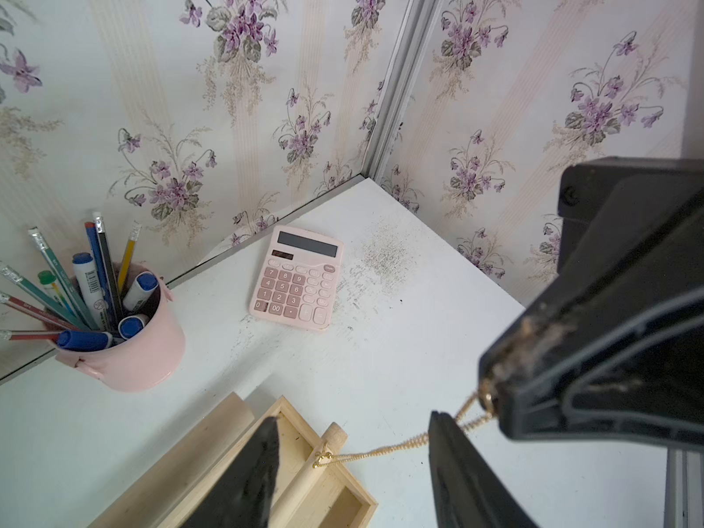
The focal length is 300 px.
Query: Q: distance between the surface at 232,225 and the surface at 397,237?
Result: 306 mm
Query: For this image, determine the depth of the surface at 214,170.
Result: 408 mm
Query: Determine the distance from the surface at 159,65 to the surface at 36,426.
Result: 367 mm
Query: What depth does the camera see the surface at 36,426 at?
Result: 316 mm
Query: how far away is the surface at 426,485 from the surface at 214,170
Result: 469 mm
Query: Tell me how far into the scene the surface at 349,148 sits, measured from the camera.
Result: 622 mm
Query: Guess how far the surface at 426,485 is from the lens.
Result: 366 mm
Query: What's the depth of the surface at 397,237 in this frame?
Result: 598 mm
